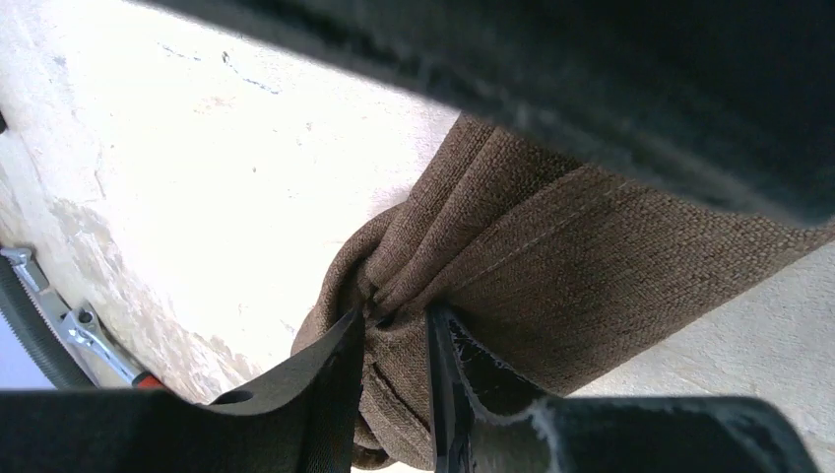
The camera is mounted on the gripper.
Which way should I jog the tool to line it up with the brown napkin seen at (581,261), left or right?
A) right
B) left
A)
